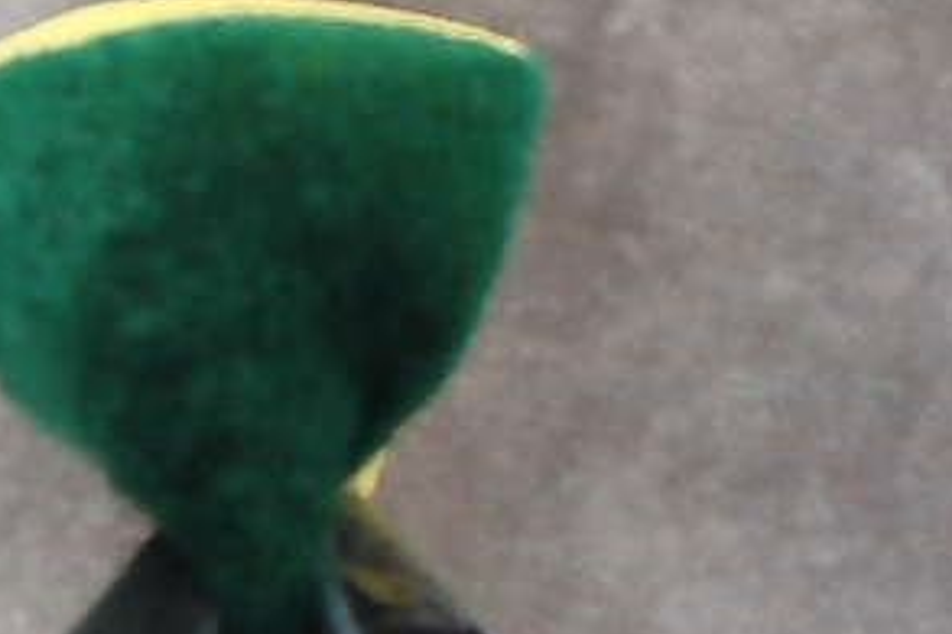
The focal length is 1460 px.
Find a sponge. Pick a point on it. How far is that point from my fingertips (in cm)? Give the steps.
Where the fingertips would meet: pixel (267, 522), depth ≈ 13.4 cm
Sponge: pixel (203, 219), depth ≈ 11.5 cm
Forward = object depth − fingertip depth = 11.5 − 13.4 = -1.9 cm
Right of the fingertips ≈ -0.5 cm
Down from the fingertips ≈ -2.8 cm
Straight-line distance = √(forward² + right² + down²) = √((-1.9)² + (-0.5)² + (-2.8)²) = 3.4 cm
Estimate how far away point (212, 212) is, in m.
0.12
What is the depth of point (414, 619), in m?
0.10
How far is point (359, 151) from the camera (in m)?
0.12
